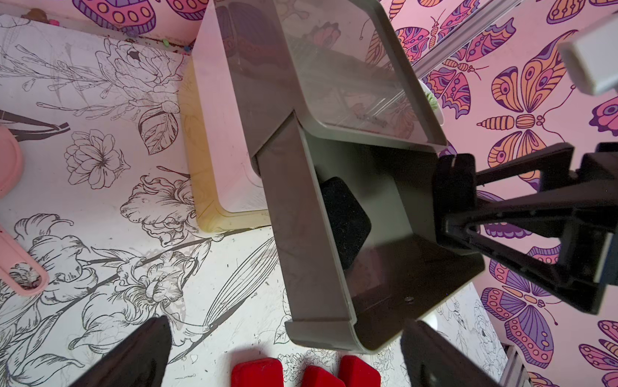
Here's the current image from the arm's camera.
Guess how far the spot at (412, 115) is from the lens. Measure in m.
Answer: Around 0.270 metres
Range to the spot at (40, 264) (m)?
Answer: Around 0.194 metres
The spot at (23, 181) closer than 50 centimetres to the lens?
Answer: Yes
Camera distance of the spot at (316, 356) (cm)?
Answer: Around 32.6 centimetres
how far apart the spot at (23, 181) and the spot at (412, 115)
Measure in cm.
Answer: Around 37.7 centimetres
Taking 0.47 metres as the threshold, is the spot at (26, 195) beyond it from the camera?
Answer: No
